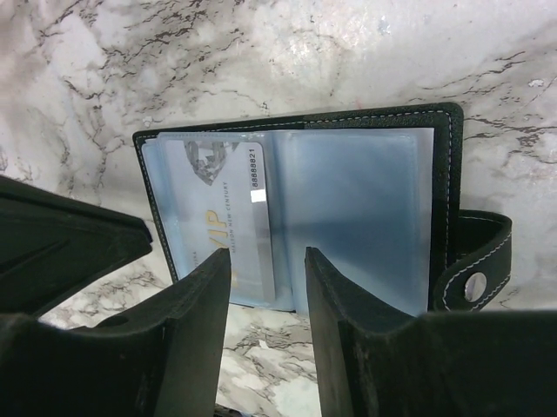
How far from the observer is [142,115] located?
18.2 cm

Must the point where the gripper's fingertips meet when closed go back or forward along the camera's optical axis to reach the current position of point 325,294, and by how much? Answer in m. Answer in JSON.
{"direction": "back", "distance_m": 0.057}

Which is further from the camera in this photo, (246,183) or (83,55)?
(83,55)

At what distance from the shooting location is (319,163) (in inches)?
5.38

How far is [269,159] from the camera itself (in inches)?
5.84

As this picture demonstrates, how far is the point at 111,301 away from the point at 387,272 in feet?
0.753

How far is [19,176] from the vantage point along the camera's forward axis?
10.22 inches

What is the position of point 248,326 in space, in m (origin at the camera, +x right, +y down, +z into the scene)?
(-0.020, 0.072, 0.212)

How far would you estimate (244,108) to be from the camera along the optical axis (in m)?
0.154

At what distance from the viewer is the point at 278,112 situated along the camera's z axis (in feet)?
0.485

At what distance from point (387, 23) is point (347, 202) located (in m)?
0.065

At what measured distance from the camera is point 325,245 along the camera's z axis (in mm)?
151

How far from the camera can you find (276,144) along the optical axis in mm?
146

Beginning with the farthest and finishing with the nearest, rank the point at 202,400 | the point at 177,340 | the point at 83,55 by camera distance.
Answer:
the point at 83,55 > the point at 202,400 > the point at 177,340

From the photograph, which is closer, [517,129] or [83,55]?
[517,129]

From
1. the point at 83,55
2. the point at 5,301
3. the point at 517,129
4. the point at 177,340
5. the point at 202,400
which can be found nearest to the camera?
the point at 177,340

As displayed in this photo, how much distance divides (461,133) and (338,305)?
0.254ft

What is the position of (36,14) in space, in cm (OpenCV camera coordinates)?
(-13.4, -10.8, 18.6)

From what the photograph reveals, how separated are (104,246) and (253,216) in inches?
2.73

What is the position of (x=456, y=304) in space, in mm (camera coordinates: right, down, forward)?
(54, 29, 105)

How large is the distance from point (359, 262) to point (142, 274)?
0.164 m

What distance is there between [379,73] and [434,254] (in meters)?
0.070

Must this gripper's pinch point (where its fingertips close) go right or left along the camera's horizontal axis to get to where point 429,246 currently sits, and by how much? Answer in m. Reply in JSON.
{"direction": "right", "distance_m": 0.061}

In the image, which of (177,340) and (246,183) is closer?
(177,340)

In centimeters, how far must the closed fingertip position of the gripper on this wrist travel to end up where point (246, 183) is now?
3.4

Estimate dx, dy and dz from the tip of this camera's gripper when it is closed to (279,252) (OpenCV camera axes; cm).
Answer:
(0.6, 0.1, 1.7)

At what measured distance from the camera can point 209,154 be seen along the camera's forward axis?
16.0cm
